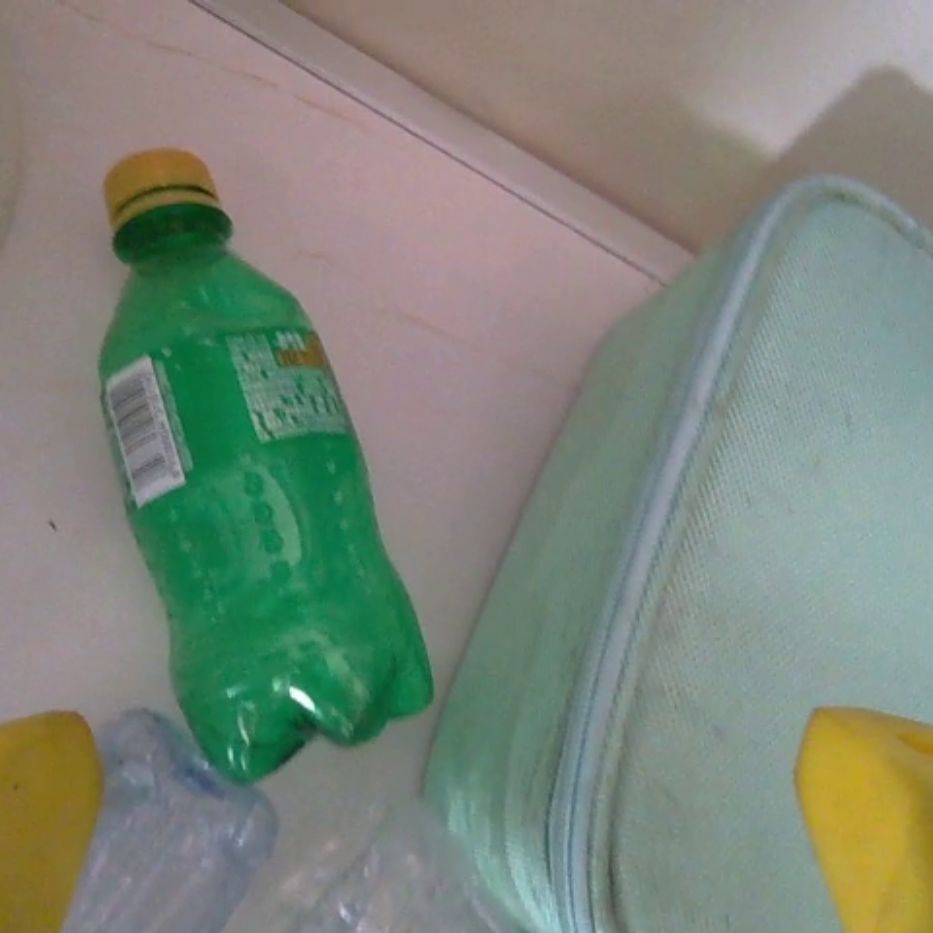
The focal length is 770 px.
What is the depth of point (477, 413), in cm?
26.1
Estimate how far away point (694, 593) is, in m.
0.163
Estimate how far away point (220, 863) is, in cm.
17.9
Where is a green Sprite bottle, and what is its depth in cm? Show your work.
Location: (298, 642)
Endpoints: (127, 489), (347, 417)
Span in pixels = √((347 - 127)² + (489 - 417)²) = 231 px
True span ≈ 5.4 cm
Distance = focal length × true span / span in pixels = 770 × 5.4 / 231 = 18.0 cm
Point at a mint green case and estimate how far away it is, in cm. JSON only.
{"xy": [790, 514], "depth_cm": 17.6}
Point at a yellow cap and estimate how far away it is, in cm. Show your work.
Location: (150, 179)
Endpoints: (106, 196), (208, 171)
Span in pixels = √((208 - 106)² + (196 - 171)²) = 105 px
True span ≈ 2.8 cm
Distance = focal length × true span / span in pixels = 770 × 2.8 / 105 = 20.5 cm
